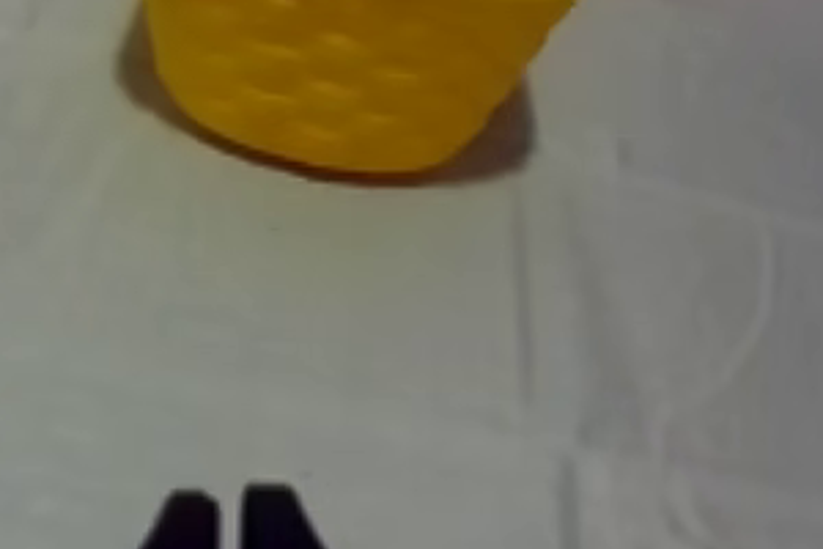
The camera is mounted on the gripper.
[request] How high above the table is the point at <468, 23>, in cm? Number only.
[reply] 8.5
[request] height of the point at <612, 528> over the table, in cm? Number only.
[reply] 0.0
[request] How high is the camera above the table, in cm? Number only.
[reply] 26.6
